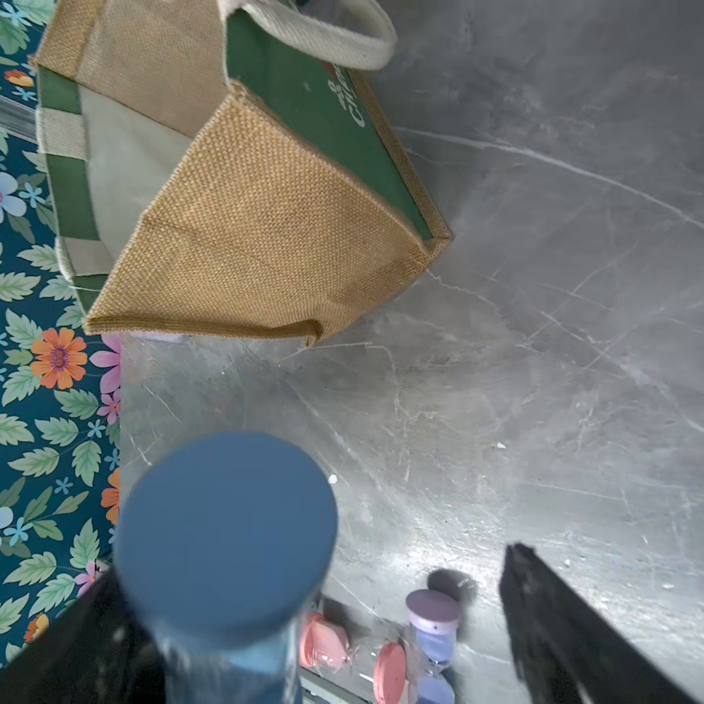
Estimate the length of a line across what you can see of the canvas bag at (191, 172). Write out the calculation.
Actual size ≈ 31.6 cm
Endpoints: (47, 172), (415, 172)
Size in the image = 415 - 47 = 368 px
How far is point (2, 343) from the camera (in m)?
0.653
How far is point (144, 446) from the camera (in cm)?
66.0
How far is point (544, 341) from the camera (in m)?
0.302
